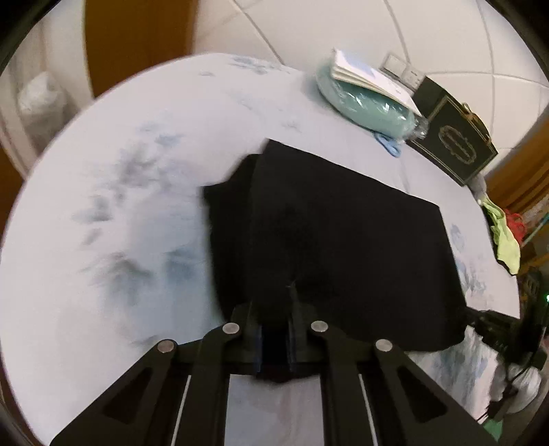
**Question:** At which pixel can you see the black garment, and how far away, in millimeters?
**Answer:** column 343, row 233, 208 mm

